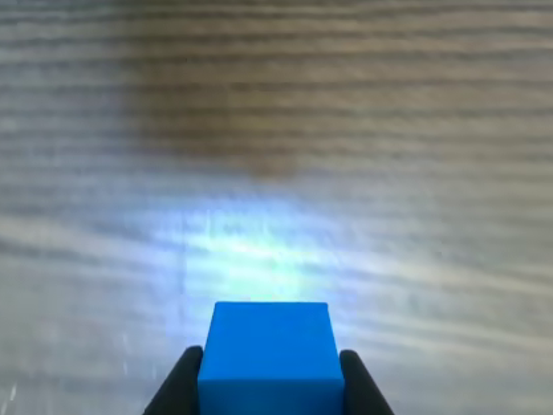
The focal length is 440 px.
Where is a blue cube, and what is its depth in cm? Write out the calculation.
Position in the image: (269, 375)
Endpoints: (198, 388), (342, 388)
Apparent size = 342 - 198 = 144 px
Physical size ≈ 2.5 cm
Distance from the camera = focal length × physical size / apparent size = 440 × 2.5 / 144 = 7.6 cm
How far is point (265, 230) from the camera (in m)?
0.176
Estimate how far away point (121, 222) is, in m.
0.172
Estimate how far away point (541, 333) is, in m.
0.199
